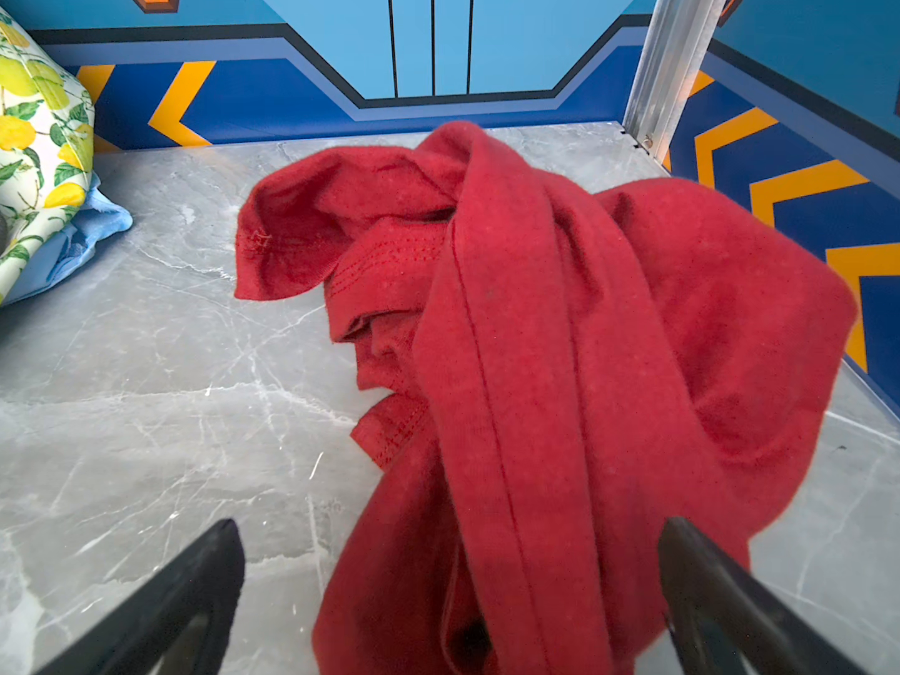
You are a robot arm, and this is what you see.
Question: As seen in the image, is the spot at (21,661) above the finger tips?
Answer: No.

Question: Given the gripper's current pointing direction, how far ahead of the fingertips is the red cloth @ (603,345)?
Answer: 4 cm.

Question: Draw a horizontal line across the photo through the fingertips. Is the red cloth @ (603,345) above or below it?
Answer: Above.

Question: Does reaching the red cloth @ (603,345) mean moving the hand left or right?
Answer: Right.

